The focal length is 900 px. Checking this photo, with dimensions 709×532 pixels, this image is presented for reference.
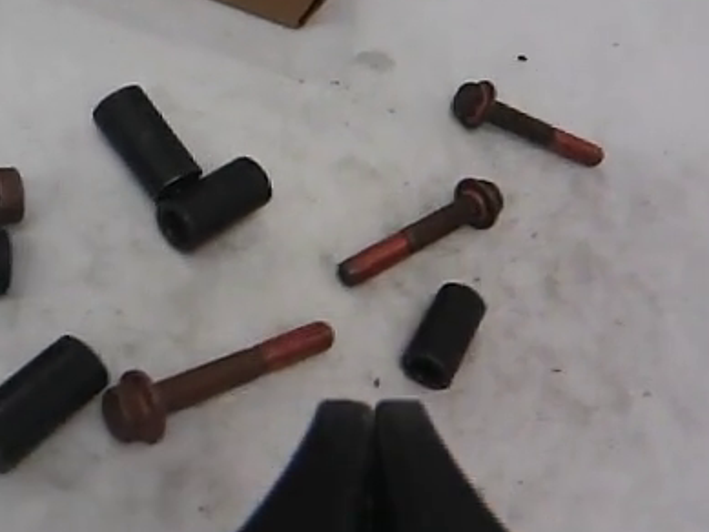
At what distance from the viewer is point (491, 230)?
34.5cm

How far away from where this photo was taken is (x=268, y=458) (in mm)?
263

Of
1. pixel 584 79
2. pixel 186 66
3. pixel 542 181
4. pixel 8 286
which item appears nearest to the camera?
pixel 8 286

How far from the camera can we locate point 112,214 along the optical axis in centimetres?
27.1

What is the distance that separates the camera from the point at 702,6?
500 millimetres

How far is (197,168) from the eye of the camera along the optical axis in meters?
0.28

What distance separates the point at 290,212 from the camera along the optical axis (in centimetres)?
30.4

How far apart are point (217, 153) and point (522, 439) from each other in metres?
0.14

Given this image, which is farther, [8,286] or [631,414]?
[631,414]

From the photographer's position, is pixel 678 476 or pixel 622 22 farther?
pixel 622 22

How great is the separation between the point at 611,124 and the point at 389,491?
34.8 centimetres

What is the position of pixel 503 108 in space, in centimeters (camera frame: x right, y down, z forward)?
(6.1, -6.4, 36.4)

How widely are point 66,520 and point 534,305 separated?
18.4 cm

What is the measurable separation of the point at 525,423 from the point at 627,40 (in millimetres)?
230

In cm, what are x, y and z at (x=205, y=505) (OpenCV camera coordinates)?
(-4.0, 6.5, 24.8)

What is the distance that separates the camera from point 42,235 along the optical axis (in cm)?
25.8

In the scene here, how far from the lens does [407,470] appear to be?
0.10 m

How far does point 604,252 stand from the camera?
37.1 centimetres

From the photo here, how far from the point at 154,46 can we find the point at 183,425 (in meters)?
0.13

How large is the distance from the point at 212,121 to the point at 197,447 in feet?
0.37

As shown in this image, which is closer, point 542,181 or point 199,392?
point 199,392

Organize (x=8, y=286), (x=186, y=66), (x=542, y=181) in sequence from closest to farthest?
(x=8, y=286), (x=186, y=66), (x=542, y=181)

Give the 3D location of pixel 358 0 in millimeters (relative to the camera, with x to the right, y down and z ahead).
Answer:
(1, -109, 367)
